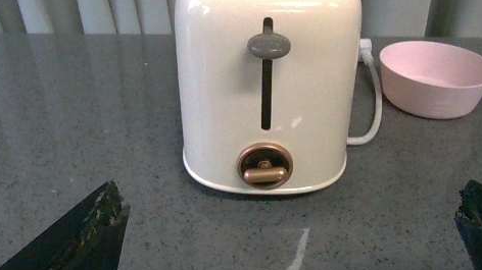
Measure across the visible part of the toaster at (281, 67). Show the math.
Physical size ≈ 12.0 cm
Edges: (178, 67), (355, 67)
Apparent size = 355 − 178 = 177 px
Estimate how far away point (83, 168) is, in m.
0.351
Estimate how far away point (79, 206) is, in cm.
8.7
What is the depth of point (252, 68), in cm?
25.7
